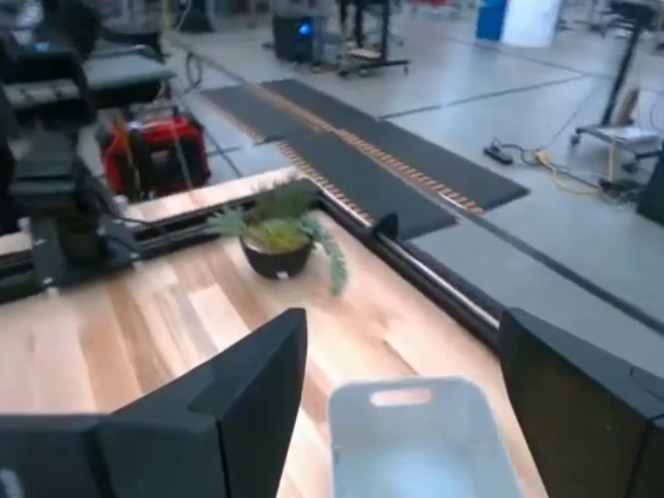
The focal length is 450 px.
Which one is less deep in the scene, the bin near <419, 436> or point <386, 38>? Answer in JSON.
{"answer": "bin near <419, 436>"}
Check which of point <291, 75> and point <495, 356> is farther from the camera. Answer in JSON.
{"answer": "point <291, 75>"}
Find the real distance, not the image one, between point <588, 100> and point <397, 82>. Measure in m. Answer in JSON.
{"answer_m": 1.92}
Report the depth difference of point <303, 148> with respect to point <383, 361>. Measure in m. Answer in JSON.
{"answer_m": 2.68}
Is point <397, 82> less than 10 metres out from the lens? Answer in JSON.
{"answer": true}
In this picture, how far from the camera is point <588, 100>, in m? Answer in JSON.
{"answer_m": 4.28}
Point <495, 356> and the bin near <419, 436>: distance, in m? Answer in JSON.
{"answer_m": 0.16}
